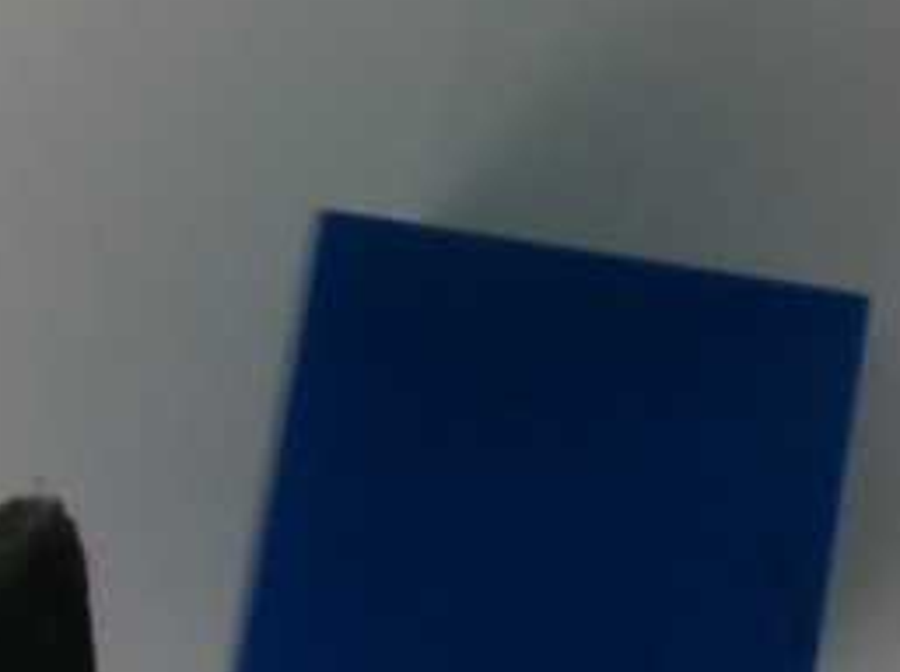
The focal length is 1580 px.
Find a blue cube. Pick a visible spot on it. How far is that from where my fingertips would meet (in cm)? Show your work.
Where the fingertips would meet: pixel (550, 645), depth ≈ 11.9 cm
Blue cube: pixel (551, 540), depth ≈ 13.7 cm
Forward = object depth − fingertip depth = 13.7 − 11.9 = 1.8 cm
Right of the fingertips ≈ 0.1 cm
Down from the fingertips ≈ -0.4 cm
Distance = √(forward² + right² + down²) = √(1.8² + 0.1² + (-0.4)²) = 1.8 cm
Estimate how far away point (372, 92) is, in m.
0.193
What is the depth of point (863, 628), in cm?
18.1
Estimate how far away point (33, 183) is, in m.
0.196
